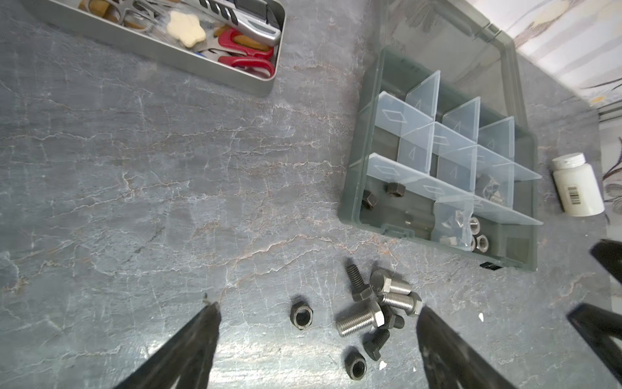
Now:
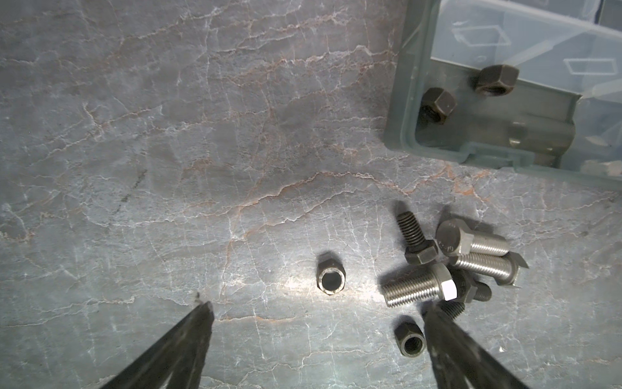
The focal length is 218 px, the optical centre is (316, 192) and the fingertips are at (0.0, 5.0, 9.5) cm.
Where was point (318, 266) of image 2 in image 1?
[292, 307]
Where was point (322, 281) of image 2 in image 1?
[296, 318]
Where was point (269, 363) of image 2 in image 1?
out of view
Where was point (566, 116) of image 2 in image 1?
[430, 210]
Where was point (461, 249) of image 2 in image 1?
[385, 289]
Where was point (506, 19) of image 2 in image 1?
[396, 167]
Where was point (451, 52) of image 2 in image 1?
[374, 173]
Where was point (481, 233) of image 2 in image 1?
[395, 279]
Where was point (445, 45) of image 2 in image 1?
[372, 170]
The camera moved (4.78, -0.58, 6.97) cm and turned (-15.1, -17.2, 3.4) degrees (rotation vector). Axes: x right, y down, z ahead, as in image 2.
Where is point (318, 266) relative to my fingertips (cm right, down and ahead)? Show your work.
Match in image 1: (292, 307)
Lens distortion: small
With the camera's turn undone = (292, 307) rotated by (15.1, 17.2, -3.4) degrees = (362, 241)
Shift in x = 362 - 318 = 44 px
Pixels from centre = 362 - 316 = 46 px
Depth = (focal length × move right - pixels from centre × move ahead) / shift = (218 × 4.78 - 46 × 6.97) / 44 = (1042.04 - 320.62) / 44 = 721.42 / 44 = 16.4 cm
Right of the camera ≈ 0.2 cm
Down from the camera ≈ 5.2 cm
Offset = (right, down, depth) - fingertips = (0.2, 5.2, 16.4) - (0.0, 5.0, 9.5) = (0.2, 0.2, 6.9) cm
Between the fingers? no
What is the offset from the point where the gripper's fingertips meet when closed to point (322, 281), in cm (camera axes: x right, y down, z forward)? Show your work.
Match in image 1: (296, 318)
Lens distortion: small
With the camera's turn undone = (296, 318) rotated by (15.1, 17.2, -3.4) degrees = (366, 251)
Shift in x = 366 - 322 = 44 px
Pixels from centre = 366 - 316 = 50 px
Depth = (focal length × move right - pixels from centre × move ahead) / shift = (218 × 4.78 - 50 × 6.97) / 44 = (1042.04 - 348.5) / 44 = 693.54 / 44 = 15.8 cm
Right of the camera ≈ 0.4 cm
Down from the camera ≈ 6.0 cm
Offset = (right, down, depth) - fingertips = (0.4, 6.0, 15.8) - (0.0, 5.0, 9.5) = (0.4, 1.0, 6.3) cm
Between the fingers? no
